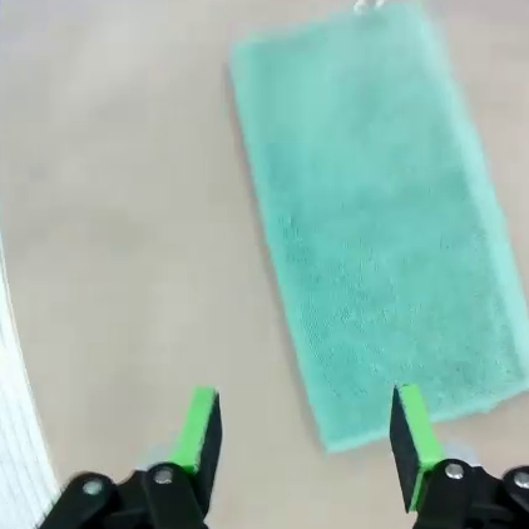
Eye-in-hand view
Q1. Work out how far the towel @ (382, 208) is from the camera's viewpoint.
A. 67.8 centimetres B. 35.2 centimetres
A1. B

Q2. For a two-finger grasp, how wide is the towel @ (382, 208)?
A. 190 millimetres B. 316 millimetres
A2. A

